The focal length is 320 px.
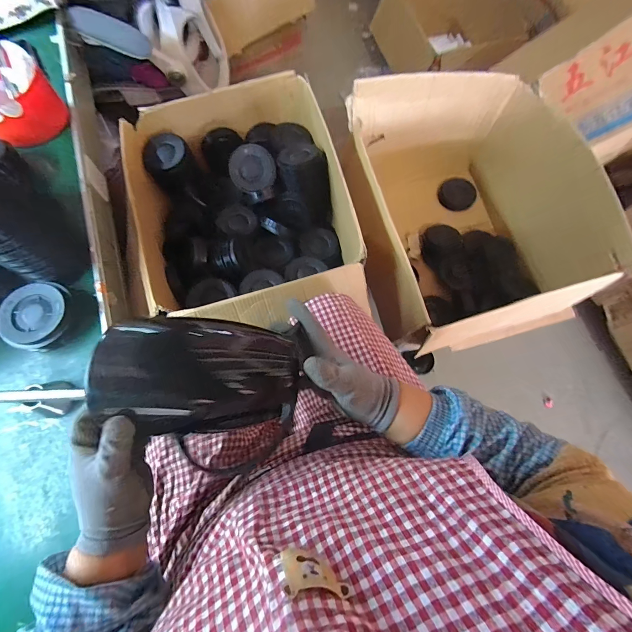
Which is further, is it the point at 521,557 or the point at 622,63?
the point at 622,63

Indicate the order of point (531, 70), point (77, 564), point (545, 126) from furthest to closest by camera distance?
point (531, 70)
point (545, 126)
point (77, 564)

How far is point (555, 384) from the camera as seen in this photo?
1.374 m

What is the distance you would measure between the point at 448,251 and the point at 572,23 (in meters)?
0.680

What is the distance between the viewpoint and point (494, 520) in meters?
0.222

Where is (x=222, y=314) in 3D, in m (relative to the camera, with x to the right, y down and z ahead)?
(-0.193, -0.004, 0.656)

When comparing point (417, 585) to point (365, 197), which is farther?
point (365, 197)

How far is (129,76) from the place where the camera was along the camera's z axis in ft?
3.946

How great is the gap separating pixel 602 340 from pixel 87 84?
2.133 meters

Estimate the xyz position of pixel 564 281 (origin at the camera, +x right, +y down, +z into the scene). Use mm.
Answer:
(793, -112, 1025)

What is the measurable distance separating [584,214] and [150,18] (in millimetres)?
1380

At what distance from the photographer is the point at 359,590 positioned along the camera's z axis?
0.213 metres

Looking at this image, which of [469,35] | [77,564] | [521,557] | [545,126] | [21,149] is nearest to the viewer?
[521,557]

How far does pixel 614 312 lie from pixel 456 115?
987 millimetres

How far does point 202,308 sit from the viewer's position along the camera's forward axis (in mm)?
647

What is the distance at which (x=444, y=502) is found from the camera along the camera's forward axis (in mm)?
245

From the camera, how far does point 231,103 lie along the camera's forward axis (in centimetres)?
91.2

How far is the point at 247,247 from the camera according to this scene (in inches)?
34.15

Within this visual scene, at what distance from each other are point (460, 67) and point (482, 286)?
43.43 inches

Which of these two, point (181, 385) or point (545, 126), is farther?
point (545, 126)

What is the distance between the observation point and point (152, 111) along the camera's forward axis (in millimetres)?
838

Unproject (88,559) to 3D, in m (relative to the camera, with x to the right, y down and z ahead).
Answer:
(-0.203, 0.217, 0.285)

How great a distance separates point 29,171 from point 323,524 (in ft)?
3.018
